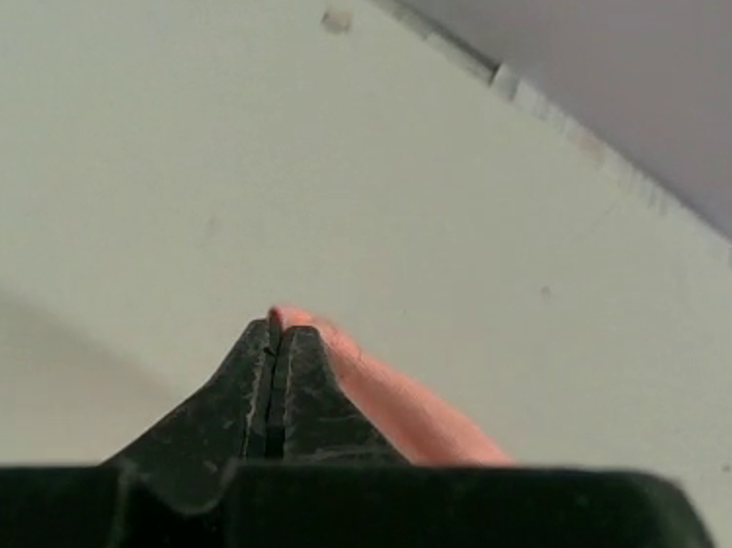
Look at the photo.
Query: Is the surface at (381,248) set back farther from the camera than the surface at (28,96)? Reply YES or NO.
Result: YES
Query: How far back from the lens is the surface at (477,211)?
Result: The depth is 0.598 metres.
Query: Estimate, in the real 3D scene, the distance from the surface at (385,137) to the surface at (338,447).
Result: Roughly 0.508 metres.
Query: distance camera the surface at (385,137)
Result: Close to 0.579 metres.
